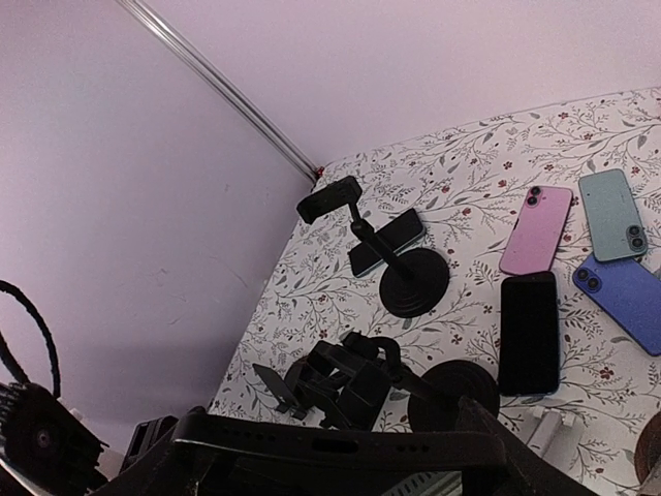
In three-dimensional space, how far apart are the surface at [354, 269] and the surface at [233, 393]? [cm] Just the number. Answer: 34.1
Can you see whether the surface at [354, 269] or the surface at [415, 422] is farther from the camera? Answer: surface at [354, 269]
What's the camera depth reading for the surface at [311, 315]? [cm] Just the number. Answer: 62.1
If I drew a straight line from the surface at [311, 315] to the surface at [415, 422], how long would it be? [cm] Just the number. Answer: 29.6
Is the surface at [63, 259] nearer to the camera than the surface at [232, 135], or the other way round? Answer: surface at [63, 259]
